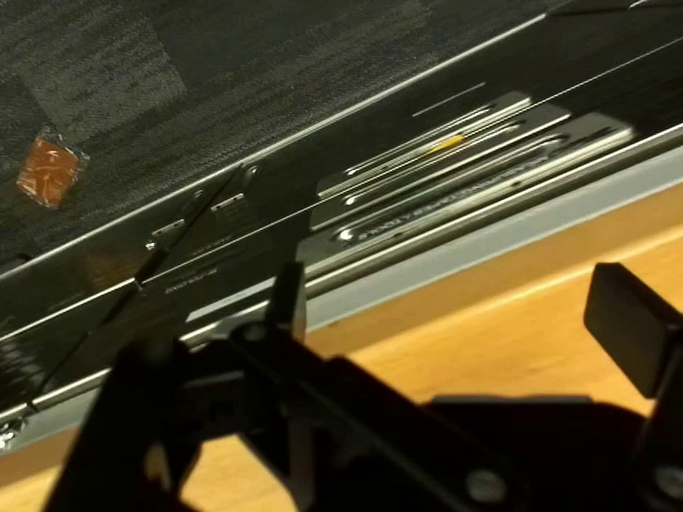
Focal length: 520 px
The Euclidean distance from the surface at [372, 59] to the surface at [469, 341] measures 91.6 cm.
The Euclidean distance from the surface at [605, 272] to the surface at [651, 222] measures 8.0 cm.
The Euclidean distance from the surface at [287, 117] to the surface at [185, 409] measures 102.7 cm.
From the look of it, the surface at [185, 409] is 10.6 cm from the camera.
Between the surface at [112, 373] and the surface at [469, 341], the object deeper in the scene is the surface at [469, 341].
